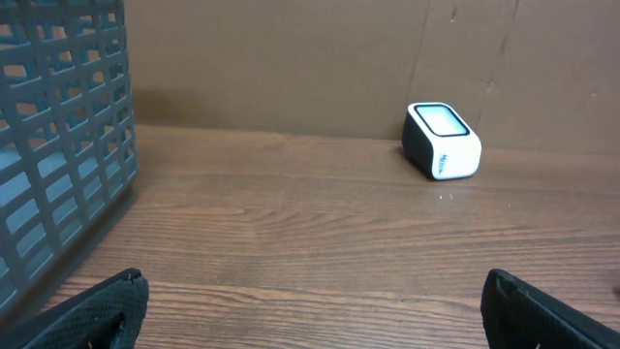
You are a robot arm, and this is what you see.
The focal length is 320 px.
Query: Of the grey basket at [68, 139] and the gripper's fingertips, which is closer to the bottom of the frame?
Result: The gripper's fingertips are nearer the bottom of the frame than the grey basket at [68, 139].
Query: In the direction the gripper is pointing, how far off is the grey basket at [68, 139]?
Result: 17.0cm.
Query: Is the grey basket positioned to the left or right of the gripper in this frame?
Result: Left, that's it.
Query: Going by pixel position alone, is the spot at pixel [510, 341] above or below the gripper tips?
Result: The spot at pixel [510, 341] appears below the gripper tips in the photo.
